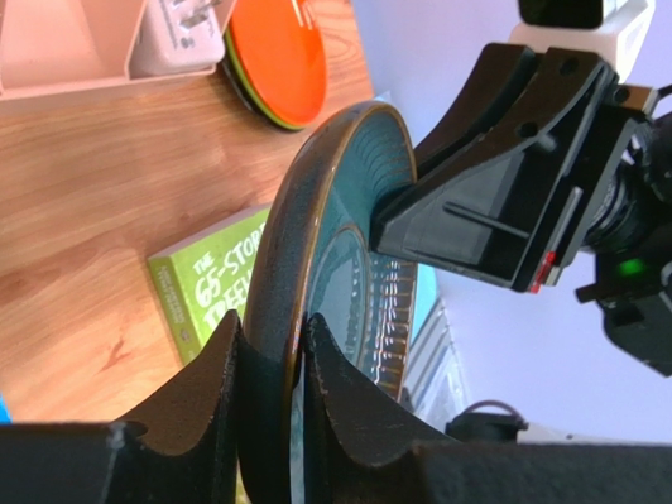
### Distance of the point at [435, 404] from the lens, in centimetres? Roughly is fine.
76 cm

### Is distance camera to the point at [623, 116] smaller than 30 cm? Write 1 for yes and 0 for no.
1

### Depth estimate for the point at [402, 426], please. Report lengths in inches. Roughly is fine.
3 in

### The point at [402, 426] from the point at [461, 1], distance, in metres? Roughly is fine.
0.70 m

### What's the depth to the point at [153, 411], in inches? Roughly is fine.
3 in

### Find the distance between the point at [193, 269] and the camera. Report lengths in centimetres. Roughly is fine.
35 cm

